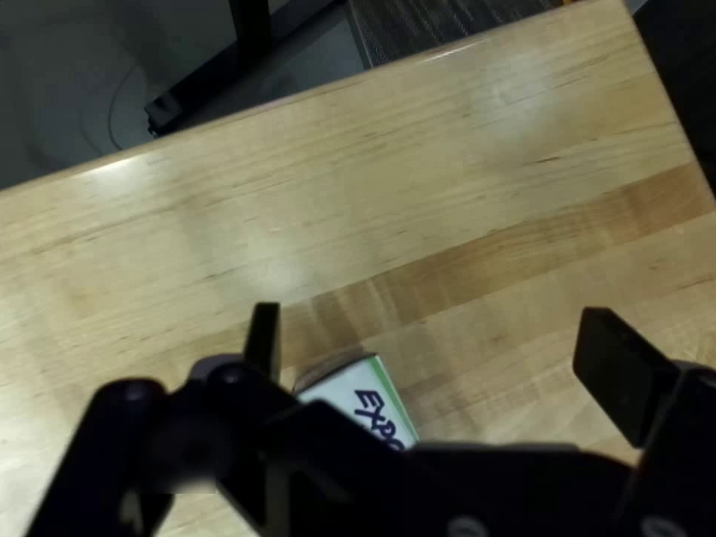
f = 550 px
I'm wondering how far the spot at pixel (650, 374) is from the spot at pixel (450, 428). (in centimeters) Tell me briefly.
It's about 13.5 centimeters.
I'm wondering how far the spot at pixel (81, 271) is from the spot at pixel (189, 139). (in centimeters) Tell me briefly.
It's about 8.0 centimeters.
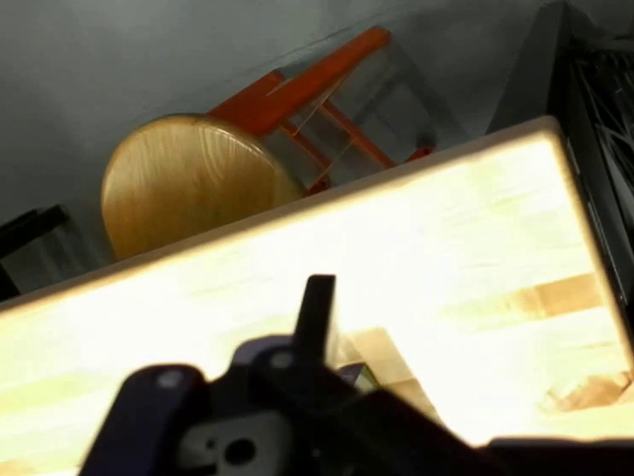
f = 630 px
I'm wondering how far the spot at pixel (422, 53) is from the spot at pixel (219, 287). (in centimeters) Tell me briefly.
It's about 103.5 centimeters.
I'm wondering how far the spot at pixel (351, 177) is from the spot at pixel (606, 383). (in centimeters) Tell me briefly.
It's about 110.6 centimeters.
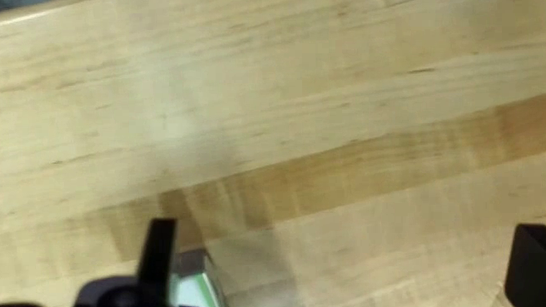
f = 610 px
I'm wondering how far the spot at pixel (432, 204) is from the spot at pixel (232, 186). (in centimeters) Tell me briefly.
It's about 9.3 centimeters.
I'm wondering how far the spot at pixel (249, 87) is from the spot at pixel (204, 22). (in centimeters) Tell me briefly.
It's about 3.6 centimeters.
